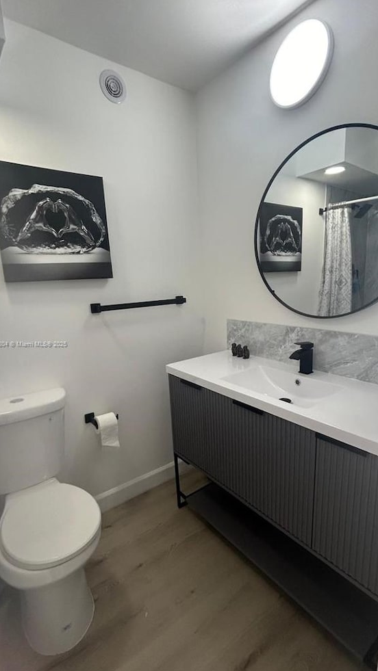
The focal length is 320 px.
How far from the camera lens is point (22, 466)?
4.89ft

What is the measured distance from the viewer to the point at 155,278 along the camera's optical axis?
2.02m

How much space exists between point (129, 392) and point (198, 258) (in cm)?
101

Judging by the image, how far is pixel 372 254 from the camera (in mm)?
1306

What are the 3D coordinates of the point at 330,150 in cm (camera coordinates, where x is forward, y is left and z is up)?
(140, -61, 80)

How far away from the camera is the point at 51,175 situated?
1584mm

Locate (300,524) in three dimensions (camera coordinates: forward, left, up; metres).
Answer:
(1.22, -0.44, -0.74)

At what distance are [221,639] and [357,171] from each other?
1995 millimetres

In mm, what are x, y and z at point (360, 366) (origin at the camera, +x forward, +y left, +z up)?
(1409, -763, -142)

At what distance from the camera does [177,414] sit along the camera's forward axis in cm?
185

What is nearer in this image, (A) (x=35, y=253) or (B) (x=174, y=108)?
(A) (x=35, y=253)

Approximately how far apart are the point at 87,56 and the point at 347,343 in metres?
1.87

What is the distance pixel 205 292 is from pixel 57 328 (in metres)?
1.01

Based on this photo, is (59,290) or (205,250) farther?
(205,250)

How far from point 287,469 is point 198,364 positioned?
0.76 metres

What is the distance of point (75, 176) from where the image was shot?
165cm

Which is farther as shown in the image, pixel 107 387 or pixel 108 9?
pixel 107 387

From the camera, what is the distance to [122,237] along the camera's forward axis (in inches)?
73.1

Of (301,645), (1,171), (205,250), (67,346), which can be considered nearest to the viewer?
(301,645)

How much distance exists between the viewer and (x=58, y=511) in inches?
53.3

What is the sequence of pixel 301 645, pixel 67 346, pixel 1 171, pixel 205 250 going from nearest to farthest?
pixel 301 645 → pixel 1 171 → pixel 67 346 → pixel 205 250

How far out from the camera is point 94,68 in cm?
166

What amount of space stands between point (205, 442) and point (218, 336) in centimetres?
76
